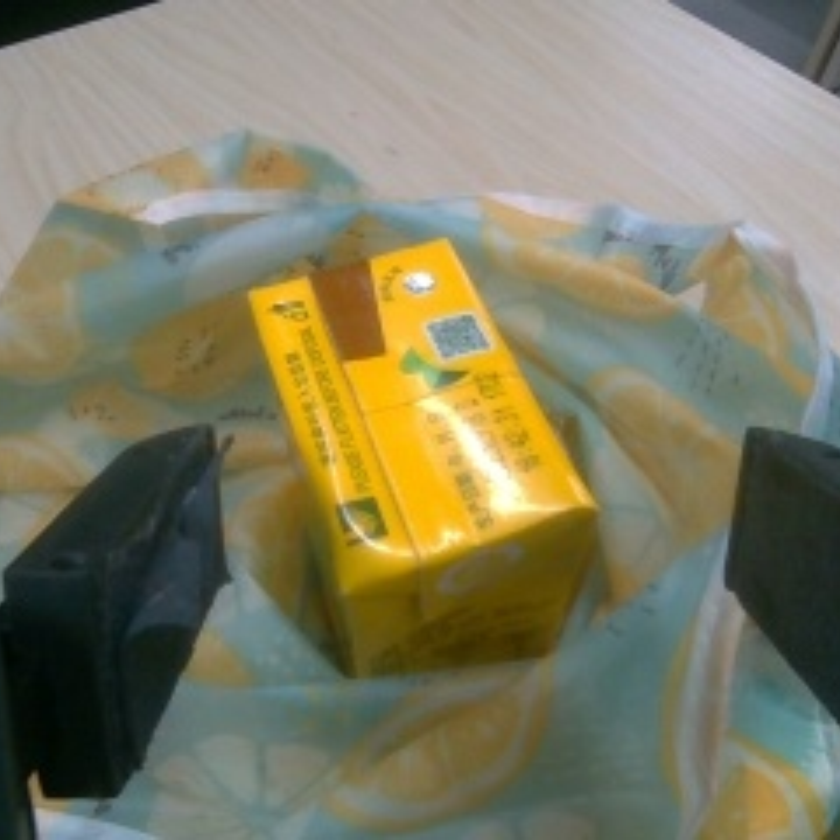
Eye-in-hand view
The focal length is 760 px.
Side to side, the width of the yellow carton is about 4.0 cm.
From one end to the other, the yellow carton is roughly 8.0 cm.
